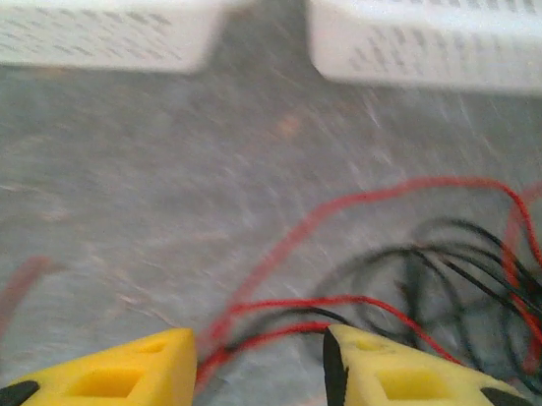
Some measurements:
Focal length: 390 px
closer one (the point at (215, 234), the point at (377, 378)): point at (377, 378)
the point at (215, 252) z distance from camera (inches): 9
the point at (197, 221) camera depth (inches): 9
the point at (55, 281) depth (from camera) (inches): 8
